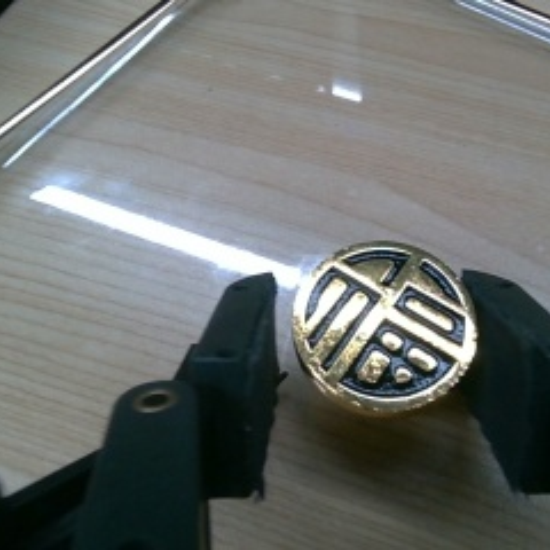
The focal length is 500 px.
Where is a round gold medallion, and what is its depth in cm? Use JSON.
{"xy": [383, 326], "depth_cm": 8.5}
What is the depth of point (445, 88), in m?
0.15
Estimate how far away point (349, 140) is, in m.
0.15
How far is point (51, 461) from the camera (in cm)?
10.8
